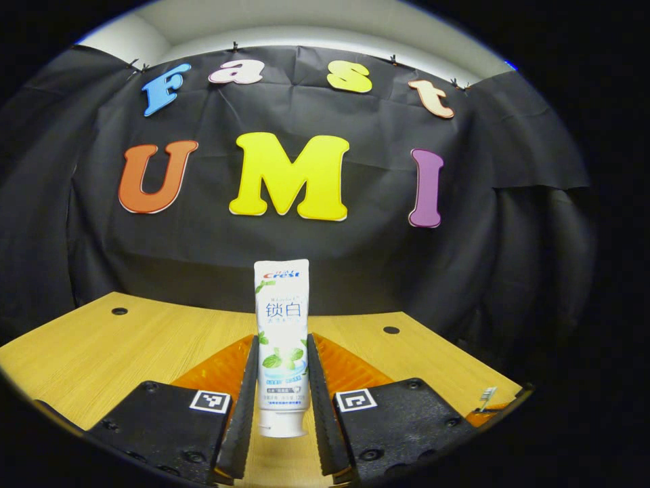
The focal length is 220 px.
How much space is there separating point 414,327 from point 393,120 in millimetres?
835

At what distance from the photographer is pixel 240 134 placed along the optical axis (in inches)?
22.01

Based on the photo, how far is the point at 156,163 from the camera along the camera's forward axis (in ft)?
1.616

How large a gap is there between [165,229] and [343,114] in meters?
0.736

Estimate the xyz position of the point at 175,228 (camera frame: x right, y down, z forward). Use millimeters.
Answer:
(-445, -56, 538)

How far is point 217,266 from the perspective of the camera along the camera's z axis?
59.4 centimetres

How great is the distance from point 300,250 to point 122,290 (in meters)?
0.670

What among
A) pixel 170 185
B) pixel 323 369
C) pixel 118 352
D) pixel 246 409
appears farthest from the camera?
pixel 170 185

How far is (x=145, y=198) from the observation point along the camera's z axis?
49.5 cm

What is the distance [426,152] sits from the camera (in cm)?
65.5

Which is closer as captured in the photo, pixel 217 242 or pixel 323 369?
pixel 323 369

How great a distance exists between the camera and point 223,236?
58.6 cm

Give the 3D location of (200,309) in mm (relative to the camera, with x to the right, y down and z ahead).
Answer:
(-390, 240, 577)

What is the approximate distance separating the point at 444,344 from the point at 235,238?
747mm

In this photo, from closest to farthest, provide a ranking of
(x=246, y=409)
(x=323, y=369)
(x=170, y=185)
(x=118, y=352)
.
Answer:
1. (x=246, y=409)
2. (x=323, y=369)
3. (x=118, y=352)
4. (x=170, y=185)

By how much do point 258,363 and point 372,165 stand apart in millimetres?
689

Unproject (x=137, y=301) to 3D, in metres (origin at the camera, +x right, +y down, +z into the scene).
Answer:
(-0.603, 0.219, 0.488)

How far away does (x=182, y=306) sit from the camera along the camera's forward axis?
1.859ft

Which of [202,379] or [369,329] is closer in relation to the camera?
[202,379]

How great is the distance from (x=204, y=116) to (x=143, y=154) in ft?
0.830

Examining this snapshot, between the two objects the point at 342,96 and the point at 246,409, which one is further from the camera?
the point at 342,96

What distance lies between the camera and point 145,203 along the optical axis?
1.631 ft

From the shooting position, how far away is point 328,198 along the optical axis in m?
0.636
